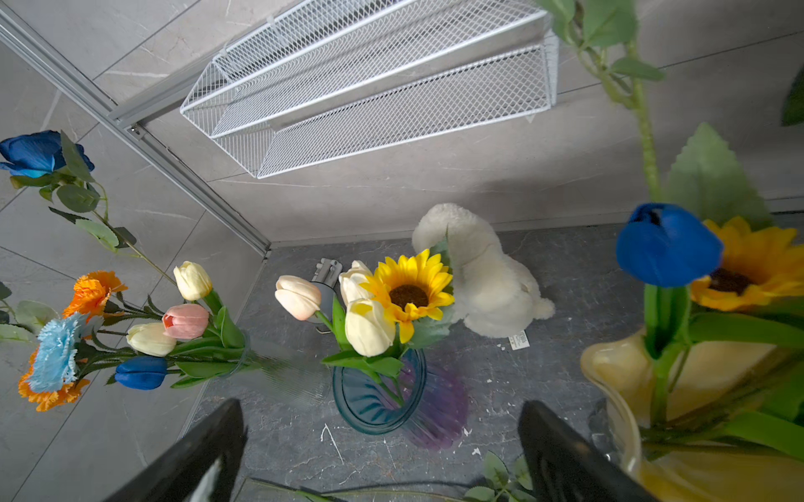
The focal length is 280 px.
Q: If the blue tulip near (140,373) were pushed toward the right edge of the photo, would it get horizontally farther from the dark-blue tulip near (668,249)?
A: no
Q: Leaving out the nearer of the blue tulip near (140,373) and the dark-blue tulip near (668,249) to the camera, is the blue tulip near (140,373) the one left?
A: yes
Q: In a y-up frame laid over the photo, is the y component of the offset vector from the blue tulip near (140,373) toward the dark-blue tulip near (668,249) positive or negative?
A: positive
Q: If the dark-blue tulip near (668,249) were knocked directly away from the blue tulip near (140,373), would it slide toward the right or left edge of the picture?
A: right
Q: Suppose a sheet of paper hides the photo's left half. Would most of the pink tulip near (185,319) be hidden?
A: yes
